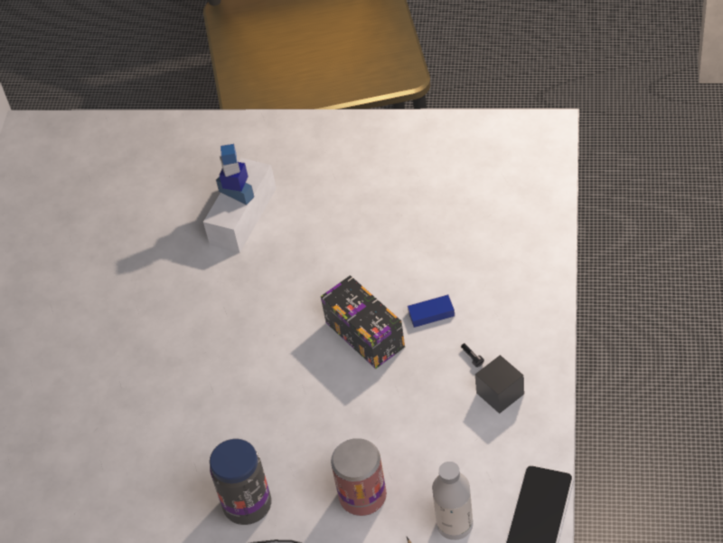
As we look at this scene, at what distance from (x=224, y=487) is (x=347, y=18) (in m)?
1.363

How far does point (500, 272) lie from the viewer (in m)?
2.564

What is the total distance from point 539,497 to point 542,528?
52 millimetres

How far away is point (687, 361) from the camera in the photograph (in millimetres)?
3170

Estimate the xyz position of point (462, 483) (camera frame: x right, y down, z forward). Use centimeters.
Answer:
(14.5, 30.4, 217.0)

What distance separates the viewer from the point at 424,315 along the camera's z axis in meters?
2.502

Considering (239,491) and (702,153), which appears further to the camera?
(702,153)

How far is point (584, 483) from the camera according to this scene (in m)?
3.012

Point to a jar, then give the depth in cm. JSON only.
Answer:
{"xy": [239, 481], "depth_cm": 221.2}

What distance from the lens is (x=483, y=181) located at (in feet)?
8.853

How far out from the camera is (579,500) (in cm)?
298.9

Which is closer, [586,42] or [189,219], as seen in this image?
[189,219]

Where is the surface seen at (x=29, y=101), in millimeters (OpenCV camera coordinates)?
(-852, -435, 3876)

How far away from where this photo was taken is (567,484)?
2.285m

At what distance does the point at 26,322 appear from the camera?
2602 mm

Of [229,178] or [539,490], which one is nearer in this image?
[539,490]

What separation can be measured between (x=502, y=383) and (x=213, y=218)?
0.607m

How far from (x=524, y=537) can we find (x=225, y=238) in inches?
30.23
